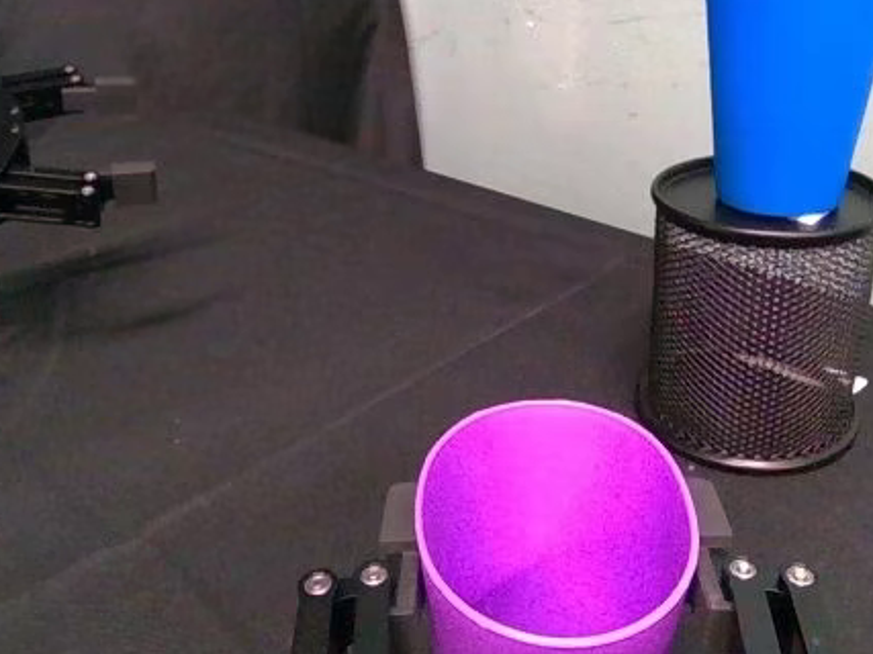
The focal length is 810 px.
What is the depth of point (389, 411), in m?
0.35
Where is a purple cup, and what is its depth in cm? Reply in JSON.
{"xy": [555, 507], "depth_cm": 17.1}
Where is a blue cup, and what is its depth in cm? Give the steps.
Location: (794, 27)
Endpoints: (712, 88), (869, 88)
Size in pixels = 869 - 712 = 157 px
Real size ≈ 5.0 cm
Distance from the camera = focal length * real size / size in pixels = 810 * 5.0 / 157 = 25.8 cm
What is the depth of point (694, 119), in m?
0.79
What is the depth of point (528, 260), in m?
0.49
